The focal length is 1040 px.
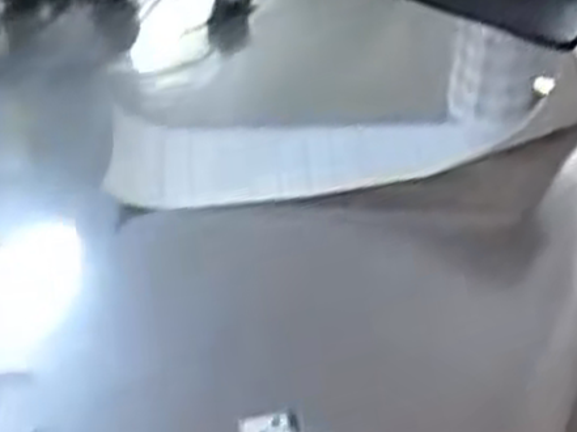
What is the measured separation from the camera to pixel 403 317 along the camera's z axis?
29.89 inches

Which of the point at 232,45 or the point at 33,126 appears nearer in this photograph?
the point at 33,126

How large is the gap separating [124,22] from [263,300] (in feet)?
1.502

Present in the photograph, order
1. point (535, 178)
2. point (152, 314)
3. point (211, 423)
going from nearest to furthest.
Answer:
point (211, 423) < point (152, 314) < point (535, 178)

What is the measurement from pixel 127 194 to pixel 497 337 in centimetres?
29.6

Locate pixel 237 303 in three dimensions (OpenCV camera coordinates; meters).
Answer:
(-0.036, 0.061, 0.743)

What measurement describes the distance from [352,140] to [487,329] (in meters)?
0.199

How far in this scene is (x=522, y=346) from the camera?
0.765 metres

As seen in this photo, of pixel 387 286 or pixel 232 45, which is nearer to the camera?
pixel 387 286

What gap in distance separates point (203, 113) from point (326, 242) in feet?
1.175

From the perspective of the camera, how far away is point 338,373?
724 mm

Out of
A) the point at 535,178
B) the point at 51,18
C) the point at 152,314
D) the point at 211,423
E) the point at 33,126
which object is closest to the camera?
the point at 211,423

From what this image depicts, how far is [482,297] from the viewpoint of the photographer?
2.551 ft

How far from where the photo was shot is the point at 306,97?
123.6 cm

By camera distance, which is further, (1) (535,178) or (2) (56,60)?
(2) (56,60)

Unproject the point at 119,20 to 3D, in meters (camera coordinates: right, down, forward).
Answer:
(-0.177, -0.206, 1.083)

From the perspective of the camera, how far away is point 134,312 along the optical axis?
73.6cm

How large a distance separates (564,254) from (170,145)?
12.45 inches

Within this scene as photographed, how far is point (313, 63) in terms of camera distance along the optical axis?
1.196m

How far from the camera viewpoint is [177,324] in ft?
2.394

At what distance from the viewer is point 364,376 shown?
73.1 cm

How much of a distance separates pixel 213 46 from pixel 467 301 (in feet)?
1.383

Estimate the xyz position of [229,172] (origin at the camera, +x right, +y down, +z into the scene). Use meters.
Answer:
(-0.047, -0.035, 0.829)
